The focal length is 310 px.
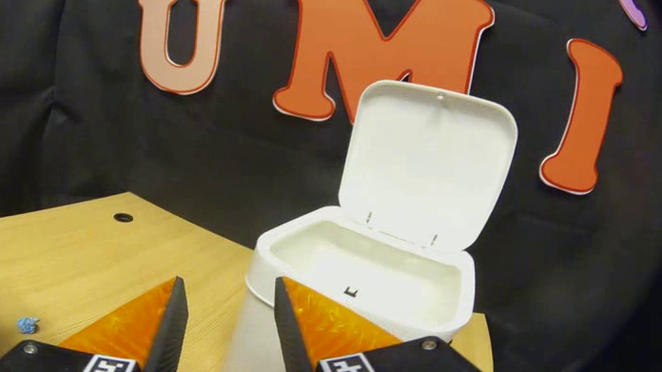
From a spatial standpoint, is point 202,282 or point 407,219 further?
point 202,282

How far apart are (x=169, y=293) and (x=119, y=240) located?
60.2 centimetres

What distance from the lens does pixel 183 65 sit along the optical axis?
1.891ft

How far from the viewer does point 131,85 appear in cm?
64.6

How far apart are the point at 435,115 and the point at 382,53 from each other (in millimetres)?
221

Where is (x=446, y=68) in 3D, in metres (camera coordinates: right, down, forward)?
(0.203, -0.200, 0.439)

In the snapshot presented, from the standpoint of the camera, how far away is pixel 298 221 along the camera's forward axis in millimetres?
331

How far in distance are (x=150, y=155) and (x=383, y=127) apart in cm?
65.0

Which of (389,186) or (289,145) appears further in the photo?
(289,145)

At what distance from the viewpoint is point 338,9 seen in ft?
1.47

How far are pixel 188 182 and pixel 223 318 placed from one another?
392 millimetres

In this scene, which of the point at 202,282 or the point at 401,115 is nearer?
the point at 401,115

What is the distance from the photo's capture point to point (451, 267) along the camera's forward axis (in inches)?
12.76

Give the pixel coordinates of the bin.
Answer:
(358, 295)

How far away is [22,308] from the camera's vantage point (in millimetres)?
258

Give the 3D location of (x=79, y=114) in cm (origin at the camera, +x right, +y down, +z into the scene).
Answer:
(-69.4, -21.9, 61.5)

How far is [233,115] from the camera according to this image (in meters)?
0.59

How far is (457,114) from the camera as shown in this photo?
29.5 centimetres
